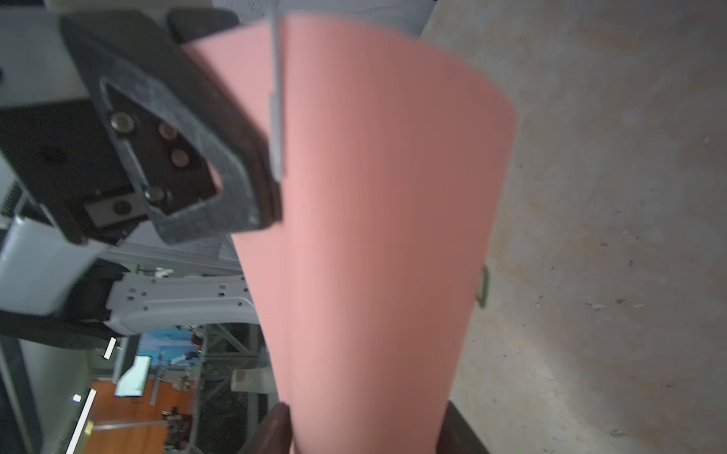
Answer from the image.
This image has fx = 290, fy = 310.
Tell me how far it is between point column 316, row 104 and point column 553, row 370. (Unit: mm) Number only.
265

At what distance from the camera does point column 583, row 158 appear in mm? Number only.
235

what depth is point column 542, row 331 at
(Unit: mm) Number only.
234

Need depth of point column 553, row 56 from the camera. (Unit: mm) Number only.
277

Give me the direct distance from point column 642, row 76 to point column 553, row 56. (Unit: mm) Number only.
82

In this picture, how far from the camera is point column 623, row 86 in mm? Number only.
223

